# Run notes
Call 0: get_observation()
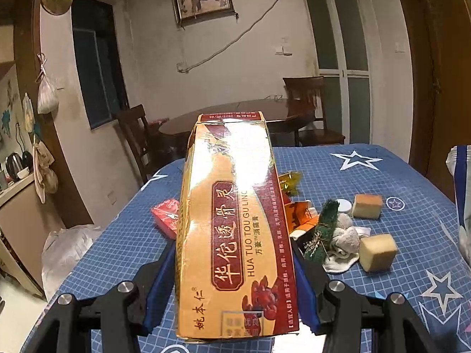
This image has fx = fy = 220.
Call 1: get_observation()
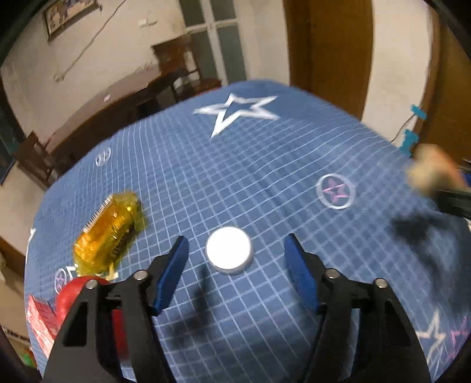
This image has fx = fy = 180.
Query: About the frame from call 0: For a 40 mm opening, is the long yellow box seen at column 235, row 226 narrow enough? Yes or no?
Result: no
